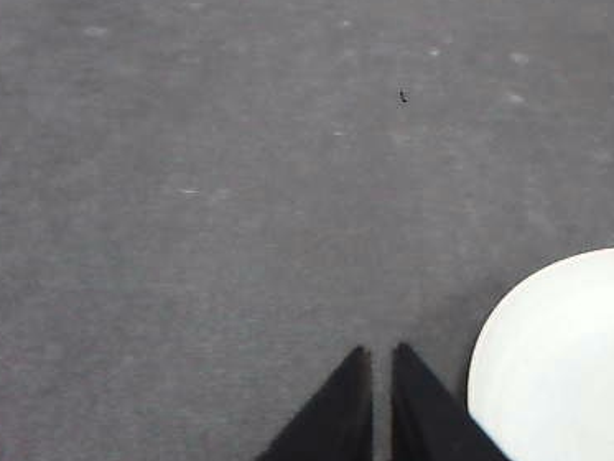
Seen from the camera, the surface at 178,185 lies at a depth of 38 centimeters.
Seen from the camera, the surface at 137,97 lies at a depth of 45 centimeters.
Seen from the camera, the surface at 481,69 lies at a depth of 51 centimeters.
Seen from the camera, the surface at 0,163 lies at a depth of 38 centimeters.
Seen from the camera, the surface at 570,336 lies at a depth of 29 centimeters.
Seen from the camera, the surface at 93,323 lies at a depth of 30 centimeters.
